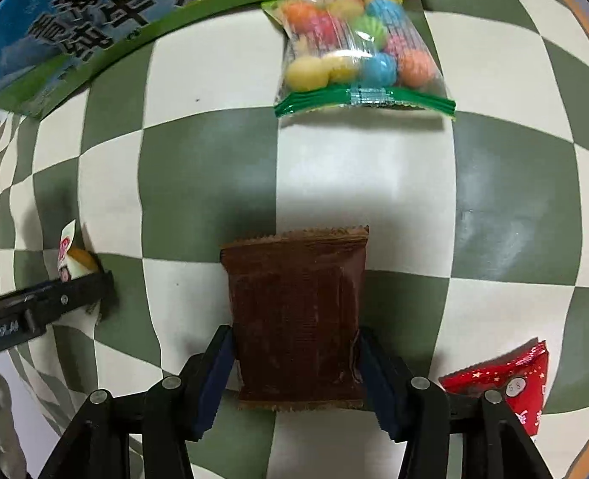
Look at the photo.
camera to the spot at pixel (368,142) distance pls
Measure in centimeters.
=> It's 10.1 centimeters away.
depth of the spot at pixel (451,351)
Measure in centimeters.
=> Around 9.5 centimeters.
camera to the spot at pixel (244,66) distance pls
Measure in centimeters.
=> I'd say 11.1 centimeters.
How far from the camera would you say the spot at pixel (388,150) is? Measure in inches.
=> The camera is 3.9 inches from the spot at pixel (388,150).
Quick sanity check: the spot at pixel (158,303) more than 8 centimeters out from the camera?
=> yes
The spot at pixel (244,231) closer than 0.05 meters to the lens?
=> no
